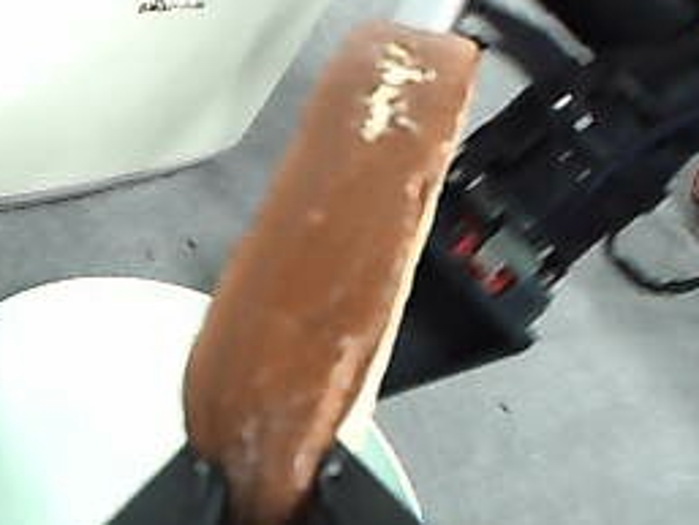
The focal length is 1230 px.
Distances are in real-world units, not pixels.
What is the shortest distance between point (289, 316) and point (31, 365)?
0.346 meters

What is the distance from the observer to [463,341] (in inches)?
15.62

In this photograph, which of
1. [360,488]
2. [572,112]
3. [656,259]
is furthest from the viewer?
[656,259]

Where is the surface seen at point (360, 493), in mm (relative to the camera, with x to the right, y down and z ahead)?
(1, 21, 112)

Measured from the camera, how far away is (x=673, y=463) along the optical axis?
0.622 metres

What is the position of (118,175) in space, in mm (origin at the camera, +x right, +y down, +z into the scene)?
(-99, -37, 521)

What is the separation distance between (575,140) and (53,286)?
0.667ft

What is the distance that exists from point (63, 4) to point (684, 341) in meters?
0.427

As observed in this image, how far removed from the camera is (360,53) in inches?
5.37

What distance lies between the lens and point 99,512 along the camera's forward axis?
0.426 meters

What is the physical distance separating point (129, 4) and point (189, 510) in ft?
1.100

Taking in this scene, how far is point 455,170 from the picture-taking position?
0.393m

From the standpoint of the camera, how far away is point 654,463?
24.18 inches

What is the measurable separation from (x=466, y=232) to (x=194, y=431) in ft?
0.888

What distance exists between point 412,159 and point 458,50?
1.9 centimetres

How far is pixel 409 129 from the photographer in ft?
0.420

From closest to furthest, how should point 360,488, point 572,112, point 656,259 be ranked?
1. point 360,488
2. point 572,112
3. point 656,259

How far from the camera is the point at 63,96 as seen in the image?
44.5 cm

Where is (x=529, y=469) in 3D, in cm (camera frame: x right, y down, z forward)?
(8.0, 9.2, 56.5)

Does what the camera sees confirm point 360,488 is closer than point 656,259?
Yes

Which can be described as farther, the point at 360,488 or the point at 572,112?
the point at 572,112

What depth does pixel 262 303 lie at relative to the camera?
0.117 meters
